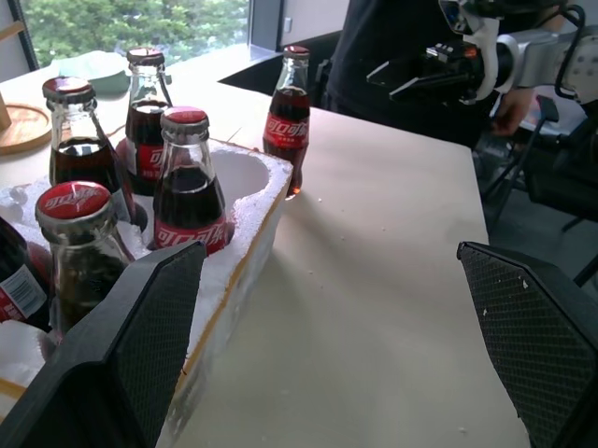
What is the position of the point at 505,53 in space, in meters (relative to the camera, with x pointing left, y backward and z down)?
(-0.221, -0.391, -0.184)

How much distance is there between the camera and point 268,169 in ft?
1.068

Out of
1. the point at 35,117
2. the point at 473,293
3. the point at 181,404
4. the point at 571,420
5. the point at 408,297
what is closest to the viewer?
the point at 571,420

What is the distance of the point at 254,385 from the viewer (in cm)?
27.8

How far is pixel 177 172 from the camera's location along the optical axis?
0.225 metres

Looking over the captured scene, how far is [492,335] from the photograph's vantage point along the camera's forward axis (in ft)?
0.279

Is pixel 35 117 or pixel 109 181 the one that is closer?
pixel 109 181

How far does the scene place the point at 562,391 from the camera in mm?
63

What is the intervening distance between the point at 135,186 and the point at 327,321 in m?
0.203

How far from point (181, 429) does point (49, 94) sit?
8.91 inches

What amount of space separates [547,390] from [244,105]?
2.182 feet

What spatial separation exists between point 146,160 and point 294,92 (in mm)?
175

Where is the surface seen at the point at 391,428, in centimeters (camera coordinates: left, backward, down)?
(-6.8, -26.9, 15.0)

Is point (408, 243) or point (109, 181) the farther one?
point (408, 243)

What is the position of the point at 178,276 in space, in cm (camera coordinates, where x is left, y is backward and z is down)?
(2.7, -8.4, 1.2)

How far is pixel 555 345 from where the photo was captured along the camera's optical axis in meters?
0.064

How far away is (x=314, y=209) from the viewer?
45.4 centimetres

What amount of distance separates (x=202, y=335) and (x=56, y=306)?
2.94 inches

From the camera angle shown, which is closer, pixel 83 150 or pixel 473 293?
pixel 473 293

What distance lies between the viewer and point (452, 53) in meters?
0.385

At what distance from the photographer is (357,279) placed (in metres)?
0.377

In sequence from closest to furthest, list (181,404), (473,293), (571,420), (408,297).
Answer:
1. (571,420)
2. (473,293)
3. (181,404)
4. (408,297)

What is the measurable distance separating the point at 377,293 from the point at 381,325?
0.123 feet
